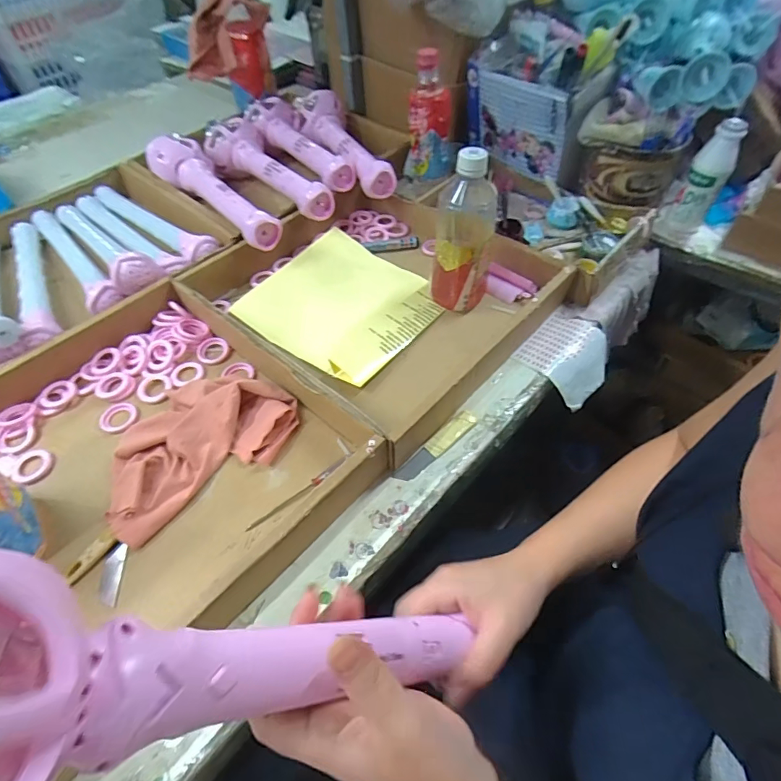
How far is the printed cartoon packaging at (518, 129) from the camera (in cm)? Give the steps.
Edge pixels: (471, 62), (556, 181)
True size ≈ 22.5 cm
Apparent size = √((556 - 471)² + (181 - 62)²) = 146 px
Focal length ≈ 460 px
Depth = focal length × true size / apparent size = 460 × 22.5 / 146 = 70.9 cm
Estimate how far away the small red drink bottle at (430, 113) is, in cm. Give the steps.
Edge pixels: (430, 47), (426, 180)
True size ≈ 20.1 cm
Apparent size = √((430 - 426)² + (180 - 47)²) = 133 px
Depth = focal length × true size / apparent size = 460 × 20.1 / 133 = 69.5 cm
